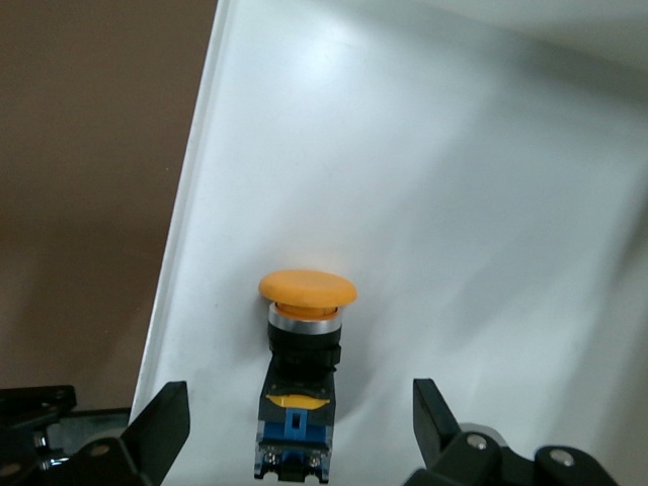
Tell me the distance from the viewpoint to the button at 303,345.
1) 9.9 centimetres 2) 16.9 centimetres 3) 28.8 centimetres 4) 5.8 centimetres
Answer:
2) 16.9 centimetres
Quick one: depth of pixel 270,210?
1) 12.1 centimetres 2) 18.6 centimetres
Answer:
2) 18.6 centimetres
Would you say pixel 41,67 sits under 20 centimetres away from the camera?
1) No 2) Yes
Answer:
1) No
Any idea how far pixel 233,228 is from the button at 303,345?
1) 12.9 centimetres 2) 6.4 centimetres
Answer:
2) 6.4 centimetres
What's the depth to pixel 233,228?
1) 18.6 centimetres 2) 36.5 centimetres 3) 9.5 centimetres
Answer:
1) 18.6 centimetres
What's the depth to pixel 577,141?
1) 12.9 centimetres 2) 18.7 centimetres
Answer:
2) 18.7 centimetres
From this vantage point, how far off is pixel 306,198?
1) 18.6 centimetres 2) 5.2 centimetres 3) 9.8 centimetres 4) 2.7 centimetres
Answer:
1) 18.6 centimetres
dist pixel 551,266 to pixel 577,141?
1) 23.5 centimetres 2) 12.1 centimetres 3) 6.2 centimetres
Answer:
3) 6.2 centimetres
